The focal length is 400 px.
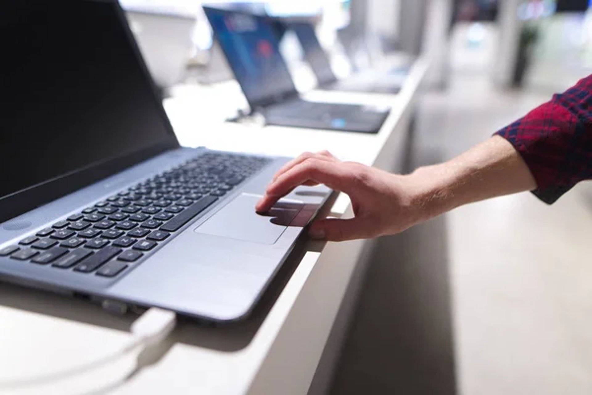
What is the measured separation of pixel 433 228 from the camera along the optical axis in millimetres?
1744

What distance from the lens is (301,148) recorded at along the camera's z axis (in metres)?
0.75

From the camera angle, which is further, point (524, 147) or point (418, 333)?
point (418, 333)

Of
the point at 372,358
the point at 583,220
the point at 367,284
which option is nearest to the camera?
the point at 372,358

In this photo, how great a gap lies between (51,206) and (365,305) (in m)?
0.98

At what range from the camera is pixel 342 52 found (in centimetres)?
256

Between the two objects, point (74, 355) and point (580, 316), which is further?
point (580, 316)

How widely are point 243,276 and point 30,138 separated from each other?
34cm

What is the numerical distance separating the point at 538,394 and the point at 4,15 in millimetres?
1215

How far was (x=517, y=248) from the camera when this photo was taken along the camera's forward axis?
1.55 meters

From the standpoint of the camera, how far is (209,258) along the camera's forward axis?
351 millimetres

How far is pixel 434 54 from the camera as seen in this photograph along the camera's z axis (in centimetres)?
462

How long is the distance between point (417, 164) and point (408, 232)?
72cm

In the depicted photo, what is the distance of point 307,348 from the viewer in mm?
386

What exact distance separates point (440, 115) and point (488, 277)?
8.75 ft

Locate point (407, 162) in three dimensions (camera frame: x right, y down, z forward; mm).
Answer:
(617, -191, 2201)

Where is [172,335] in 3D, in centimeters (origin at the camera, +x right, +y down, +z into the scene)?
(-9, 10, 29)

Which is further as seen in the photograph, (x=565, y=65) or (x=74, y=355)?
(x=565, y=65)

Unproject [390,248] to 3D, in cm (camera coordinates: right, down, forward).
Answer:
(38, 20, 158)

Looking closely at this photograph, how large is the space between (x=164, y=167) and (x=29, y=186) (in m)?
0.18

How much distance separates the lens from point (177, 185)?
1.70 ft

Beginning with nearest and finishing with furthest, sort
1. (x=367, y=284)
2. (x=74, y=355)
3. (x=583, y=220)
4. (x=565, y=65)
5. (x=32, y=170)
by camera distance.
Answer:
(x=74, y=355) → (x=32, y=170) → (x=367, y=284) → (x=583, y=220) → (x=565, y=65)

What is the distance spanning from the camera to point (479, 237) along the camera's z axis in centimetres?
164
